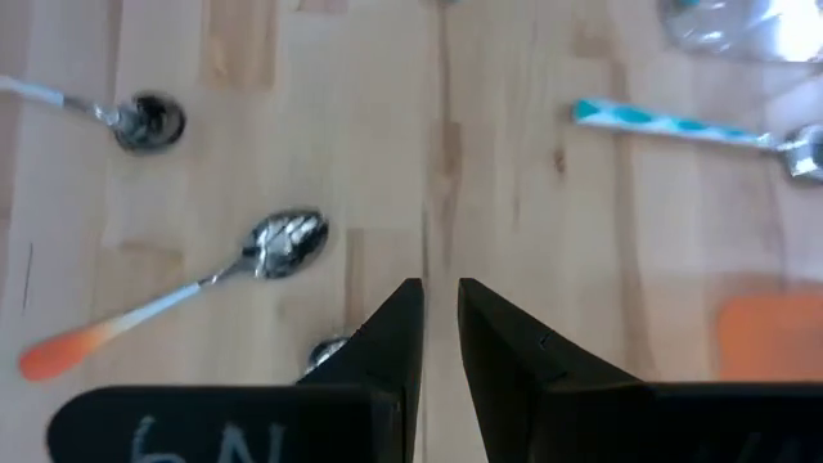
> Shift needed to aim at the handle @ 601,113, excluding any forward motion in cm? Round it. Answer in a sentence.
The move is 10 centimetres to the right and 3 centimetres up.
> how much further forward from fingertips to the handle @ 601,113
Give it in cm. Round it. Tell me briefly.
About 16 centimetres.
